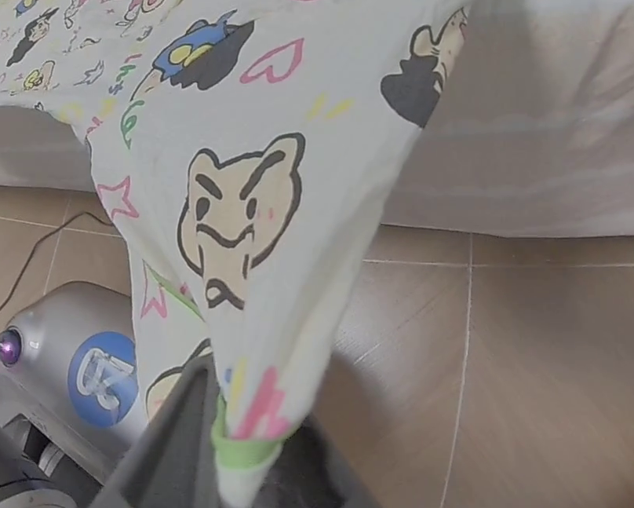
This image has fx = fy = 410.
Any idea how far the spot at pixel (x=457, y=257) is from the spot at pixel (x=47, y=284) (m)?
~0.797 metres
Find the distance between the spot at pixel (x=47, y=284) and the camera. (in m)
~0.773 metres
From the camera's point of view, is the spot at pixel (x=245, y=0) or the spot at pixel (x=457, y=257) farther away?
the spot at pixel (x=457, y=257)
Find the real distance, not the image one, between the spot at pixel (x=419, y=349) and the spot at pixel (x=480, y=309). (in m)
~0.092 metres
